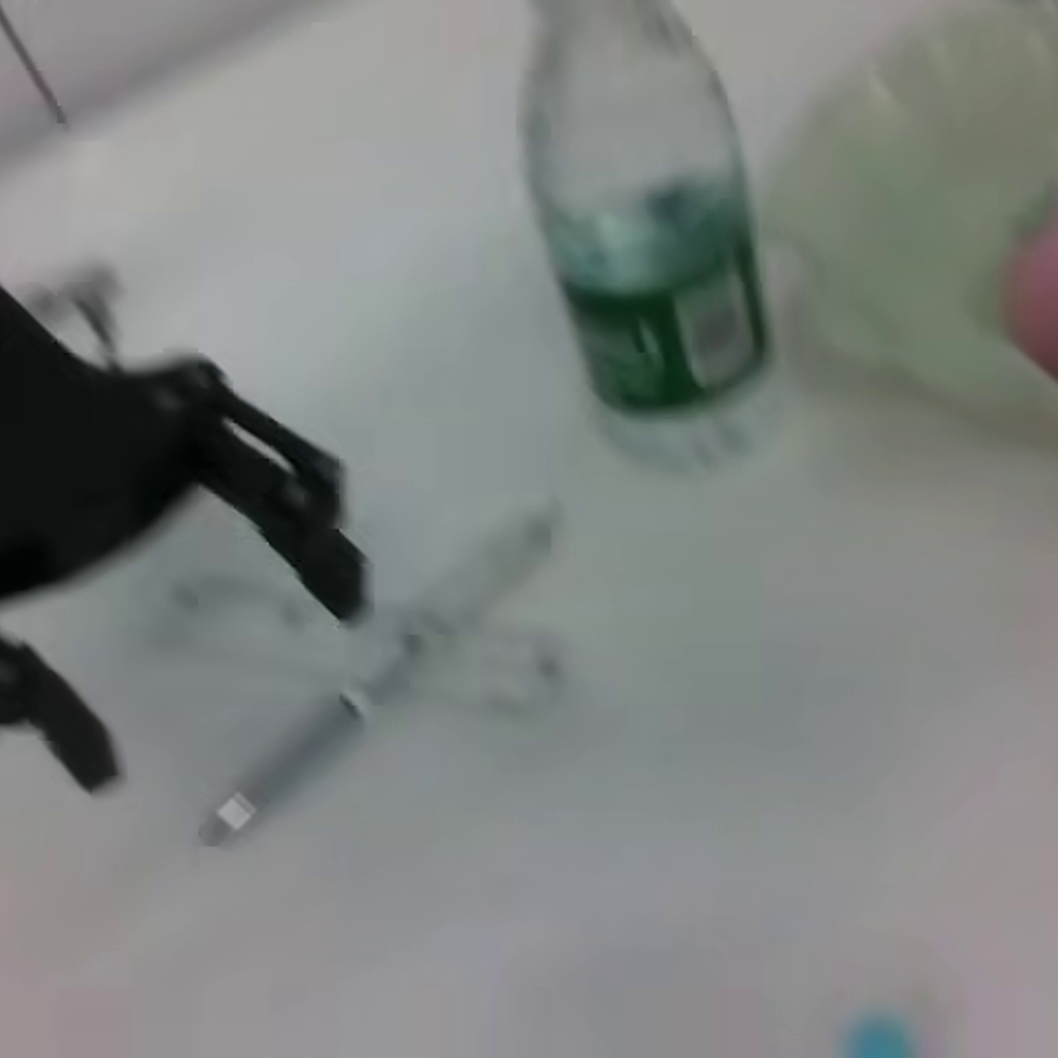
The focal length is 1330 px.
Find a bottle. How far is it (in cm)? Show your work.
Location: (635, 164)
Endpoints: (549, 245), (751, 211)
Size in pixels = √((751 - 549)² + (245 - 211)²) = 205 px
Actual size ≈ 5.7 cm
Depth = focal length × actual size / size in pixels = 1330 × 5.7 / 205 = 37.0 cm
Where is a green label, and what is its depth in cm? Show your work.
Location: (664, 351)
Endpoints: (583, 352), (764, 316)
Size in pixels = √((764 - 583)² + (352 - 316)²) = 185 px
Actual size ≈ 5.4 cm
Depth = focal length × actual size / size in pixels = 1330 × 5.4 / 185 = 38.8 cm
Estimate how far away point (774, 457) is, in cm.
42.3
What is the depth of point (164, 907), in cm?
37.7
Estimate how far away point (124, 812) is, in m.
0.40
